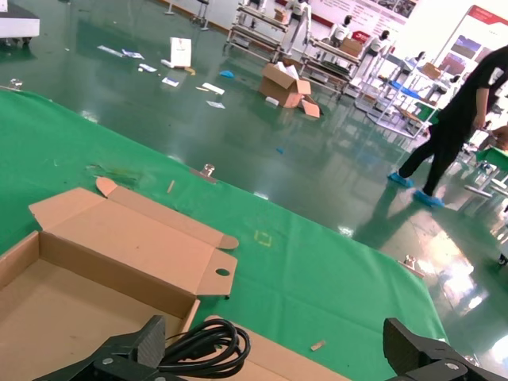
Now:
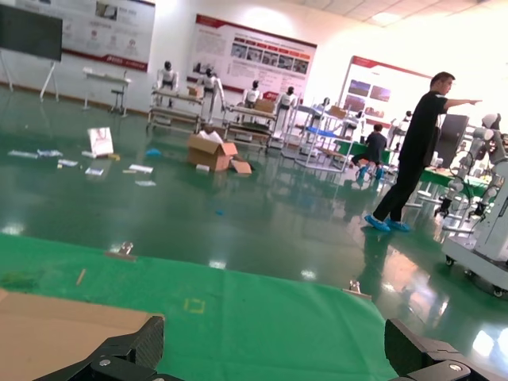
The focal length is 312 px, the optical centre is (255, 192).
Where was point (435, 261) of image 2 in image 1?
[486, 256]
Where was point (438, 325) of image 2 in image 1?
[466, 317]
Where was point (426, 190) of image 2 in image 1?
[502, 181]
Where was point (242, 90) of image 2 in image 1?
[331, 24]
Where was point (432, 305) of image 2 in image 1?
[465, 296]
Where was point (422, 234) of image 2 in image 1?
[480, 225]
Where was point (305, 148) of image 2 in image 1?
[382, 103]
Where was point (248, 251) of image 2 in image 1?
[298, 194]
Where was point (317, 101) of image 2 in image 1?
[410, 54]
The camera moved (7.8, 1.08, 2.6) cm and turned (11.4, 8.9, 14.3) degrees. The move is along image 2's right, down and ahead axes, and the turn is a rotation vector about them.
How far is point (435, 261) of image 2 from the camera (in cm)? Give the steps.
Match in image 1: (486, 256)
Lens distortion: small
With the camera's turn undone = (486, 256) rotated by (-11.4, -8.9, -14.3) degrees = (441, 262)
Parallax in x = 441 - 435 = 6 px, too small to triangulate
Estimated depth: about 337.5 cm
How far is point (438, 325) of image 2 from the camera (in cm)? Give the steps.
Match in image 1: (466, 317)
Lens distortion: small
With the camera's turn undone = (466, 317) rotated by (-11.4, -8.9, -14.3) degrees = (446, 327)
Parallax in x = 446 - 438 = 8 px, too small to triangulate
Estimated depth: about 222.4 cm
